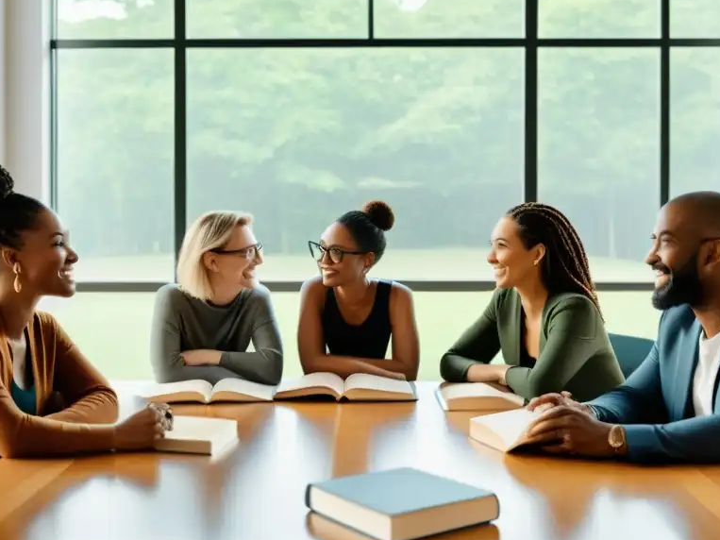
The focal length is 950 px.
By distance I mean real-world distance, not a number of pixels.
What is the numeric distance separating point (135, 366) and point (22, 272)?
4025 millimetres

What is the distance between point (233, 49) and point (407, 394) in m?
3.71

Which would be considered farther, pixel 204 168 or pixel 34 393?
pixel 204 168

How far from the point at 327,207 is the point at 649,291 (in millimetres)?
2103

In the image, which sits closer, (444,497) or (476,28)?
(444,497)

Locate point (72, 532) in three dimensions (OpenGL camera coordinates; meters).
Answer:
(-0.47, -0.43, -1.57)

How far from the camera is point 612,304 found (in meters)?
6.13

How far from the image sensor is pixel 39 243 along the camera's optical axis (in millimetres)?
2390

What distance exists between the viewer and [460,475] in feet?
6.37

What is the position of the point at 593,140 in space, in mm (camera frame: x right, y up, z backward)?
(1480, 824, -5994)

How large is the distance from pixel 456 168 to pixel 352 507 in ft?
15.2

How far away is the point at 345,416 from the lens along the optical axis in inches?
100.0

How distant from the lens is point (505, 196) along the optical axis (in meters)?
6.04

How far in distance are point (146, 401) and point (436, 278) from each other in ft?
11.6

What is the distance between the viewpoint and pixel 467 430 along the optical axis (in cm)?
237

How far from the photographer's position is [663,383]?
249 centimetres

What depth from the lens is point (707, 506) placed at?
171cm

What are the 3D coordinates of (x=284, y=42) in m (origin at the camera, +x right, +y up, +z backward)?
(-0.47, 1.42, -5.86)

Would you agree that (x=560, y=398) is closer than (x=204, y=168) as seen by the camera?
Yes

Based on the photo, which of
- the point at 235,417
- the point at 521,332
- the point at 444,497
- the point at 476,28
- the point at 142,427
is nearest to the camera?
the point at 444,497

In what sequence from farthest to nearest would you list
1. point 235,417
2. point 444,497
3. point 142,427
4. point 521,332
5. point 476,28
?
point 476,28, point 521,332, point 235,417, point 142,427, point 444,497

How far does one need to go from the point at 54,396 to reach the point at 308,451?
81cm

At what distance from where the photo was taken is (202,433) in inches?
85.5
